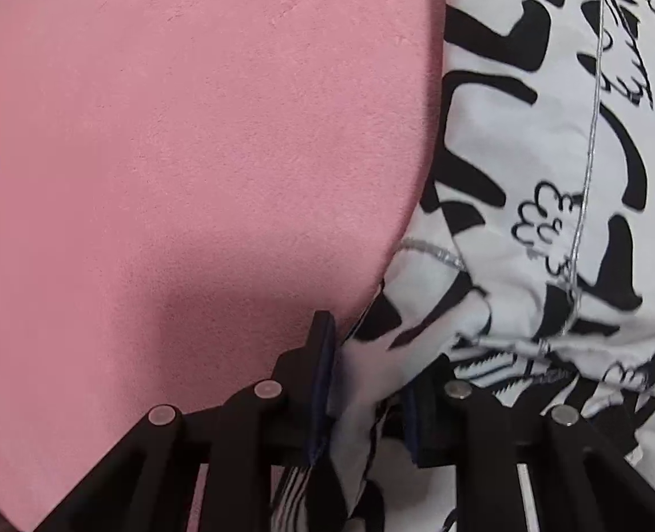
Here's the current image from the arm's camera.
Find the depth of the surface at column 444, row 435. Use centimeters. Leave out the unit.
7.2
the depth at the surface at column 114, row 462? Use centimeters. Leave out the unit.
6.0
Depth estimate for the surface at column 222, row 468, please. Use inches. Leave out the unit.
2.4
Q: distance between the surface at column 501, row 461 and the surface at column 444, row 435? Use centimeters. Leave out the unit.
1.8
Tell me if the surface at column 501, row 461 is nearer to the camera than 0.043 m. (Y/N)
N
